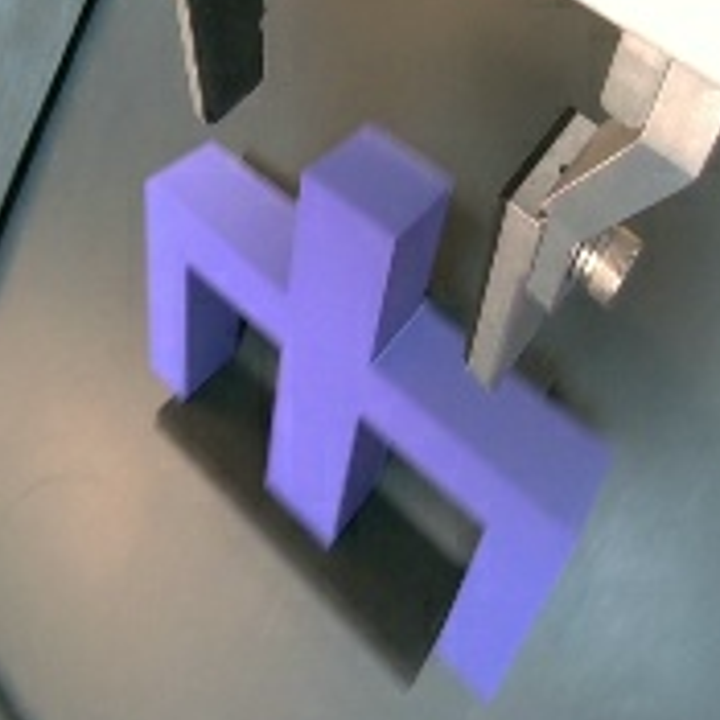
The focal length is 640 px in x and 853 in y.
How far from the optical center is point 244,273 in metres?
0.198

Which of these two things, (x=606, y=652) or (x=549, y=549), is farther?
(x=606, y=652)

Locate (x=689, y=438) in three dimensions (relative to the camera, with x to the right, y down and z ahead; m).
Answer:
(0.109, 0.019, 0.221)

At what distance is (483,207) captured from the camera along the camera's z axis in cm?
24.7

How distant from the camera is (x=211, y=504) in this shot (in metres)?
0.277

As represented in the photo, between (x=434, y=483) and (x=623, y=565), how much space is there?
0.218ft

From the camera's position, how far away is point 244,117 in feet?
0.930

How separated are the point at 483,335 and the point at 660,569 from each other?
5.04 inches

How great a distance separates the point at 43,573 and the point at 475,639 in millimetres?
218

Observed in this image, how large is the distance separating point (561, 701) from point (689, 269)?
11.9cm

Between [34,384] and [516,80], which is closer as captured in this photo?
[516,80]

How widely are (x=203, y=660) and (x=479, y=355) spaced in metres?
0.190

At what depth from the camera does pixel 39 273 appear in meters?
0.316

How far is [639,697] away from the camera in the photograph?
0.221 metres

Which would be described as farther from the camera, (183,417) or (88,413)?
(88,413)

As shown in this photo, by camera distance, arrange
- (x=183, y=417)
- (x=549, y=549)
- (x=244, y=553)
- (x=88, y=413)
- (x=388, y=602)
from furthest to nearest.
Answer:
(x=88, y=413), (x=244, y=553), (x=183, y=417), (x=388, y=602), (x=549, y=549)

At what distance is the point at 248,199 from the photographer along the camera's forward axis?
0.702ft

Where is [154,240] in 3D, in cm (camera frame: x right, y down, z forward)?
(-7.2, -3.2, 22.0)

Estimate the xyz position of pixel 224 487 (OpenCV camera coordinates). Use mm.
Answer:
(-50, 35, 234)

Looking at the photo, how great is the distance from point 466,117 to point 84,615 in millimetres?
239

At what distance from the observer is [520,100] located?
0.245 meters

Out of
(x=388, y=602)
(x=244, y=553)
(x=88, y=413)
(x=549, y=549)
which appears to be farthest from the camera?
(x=88, y=413)

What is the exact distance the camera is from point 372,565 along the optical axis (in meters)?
0.226
